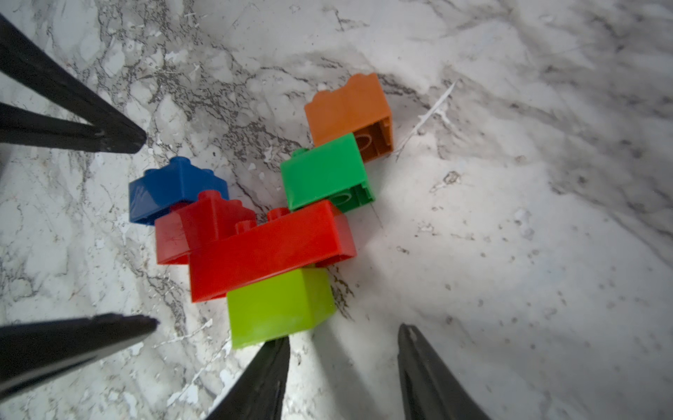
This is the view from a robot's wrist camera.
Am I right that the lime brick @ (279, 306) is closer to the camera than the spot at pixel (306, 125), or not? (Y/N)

Y

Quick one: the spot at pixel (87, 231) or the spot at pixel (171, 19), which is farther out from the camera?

The spot at pixel (171, 19) is deeper.

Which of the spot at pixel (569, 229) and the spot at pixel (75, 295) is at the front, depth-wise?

Should be the spot at pixel (569, 229).

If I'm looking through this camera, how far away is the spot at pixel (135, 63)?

18.3cm.

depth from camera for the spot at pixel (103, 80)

18.9cm or so.

